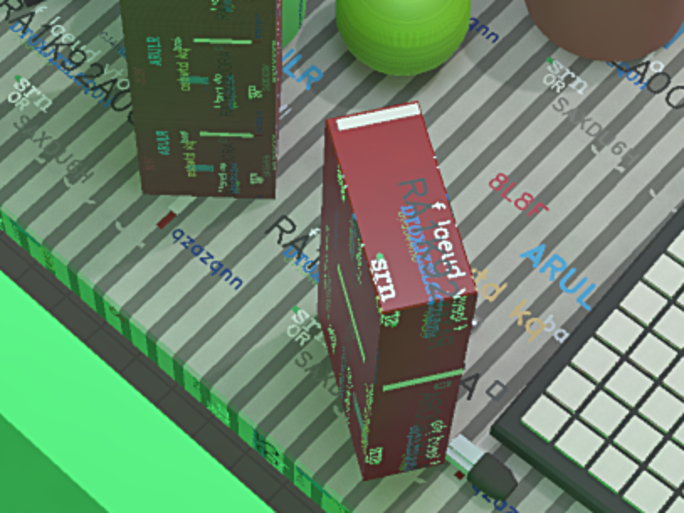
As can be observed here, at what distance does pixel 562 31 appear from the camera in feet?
3.372

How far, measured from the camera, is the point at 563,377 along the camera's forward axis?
0.945 metres

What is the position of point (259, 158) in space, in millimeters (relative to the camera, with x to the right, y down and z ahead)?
(-39, -46, 966)

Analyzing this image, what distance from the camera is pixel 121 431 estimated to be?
36.8 centimetres

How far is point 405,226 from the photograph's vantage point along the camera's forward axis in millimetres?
795

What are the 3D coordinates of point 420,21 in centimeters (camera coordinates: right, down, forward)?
(3.8, -11.3, 98.7)

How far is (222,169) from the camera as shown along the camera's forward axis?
97.6 cm

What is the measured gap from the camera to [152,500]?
36.2 centimetres

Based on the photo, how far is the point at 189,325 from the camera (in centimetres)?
97.0

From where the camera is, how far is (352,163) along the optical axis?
2.647 feet

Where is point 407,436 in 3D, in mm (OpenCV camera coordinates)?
(29, 79, 899)

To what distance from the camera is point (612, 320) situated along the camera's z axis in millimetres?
959
